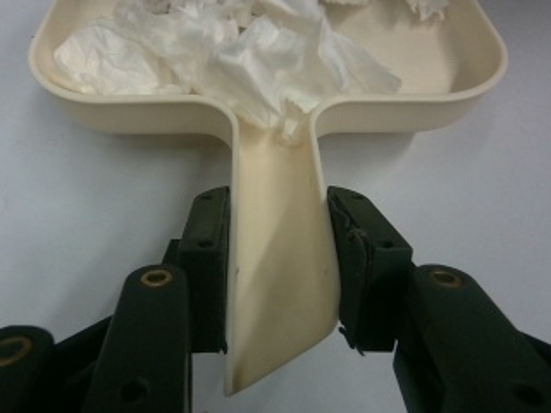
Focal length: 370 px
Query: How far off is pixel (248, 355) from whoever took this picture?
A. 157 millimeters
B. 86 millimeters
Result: B.
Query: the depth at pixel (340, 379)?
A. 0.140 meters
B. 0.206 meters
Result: A.
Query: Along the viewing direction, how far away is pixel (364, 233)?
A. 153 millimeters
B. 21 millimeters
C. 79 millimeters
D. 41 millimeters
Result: C.
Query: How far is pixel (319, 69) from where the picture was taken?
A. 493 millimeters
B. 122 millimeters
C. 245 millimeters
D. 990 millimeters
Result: B.
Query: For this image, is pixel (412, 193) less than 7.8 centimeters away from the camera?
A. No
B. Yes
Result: A.
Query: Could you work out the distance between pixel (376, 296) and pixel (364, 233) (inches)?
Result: 0.5 inches.
